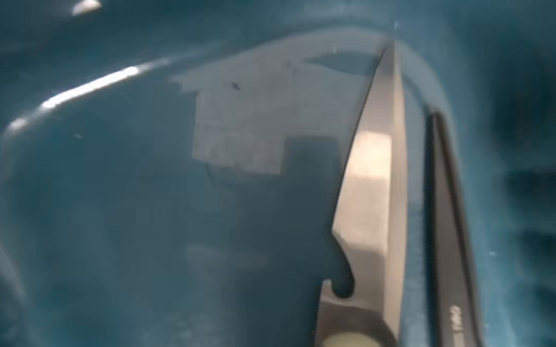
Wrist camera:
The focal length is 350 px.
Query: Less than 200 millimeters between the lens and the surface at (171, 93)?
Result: Yes
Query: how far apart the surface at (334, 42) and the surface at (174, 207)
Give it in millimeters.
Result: I get 60 millimeters.
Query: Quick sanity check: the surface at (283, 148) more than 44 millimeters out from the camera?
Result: Yes
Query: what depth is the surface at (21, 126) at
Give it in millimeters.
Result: I'd estimate 104 millimeters.
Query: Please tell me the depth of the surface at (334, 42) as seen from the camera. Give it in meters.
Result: About 0.097 meters from the camera.
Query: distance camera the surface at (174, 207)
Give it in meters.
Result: I'd say 0.102 meters.
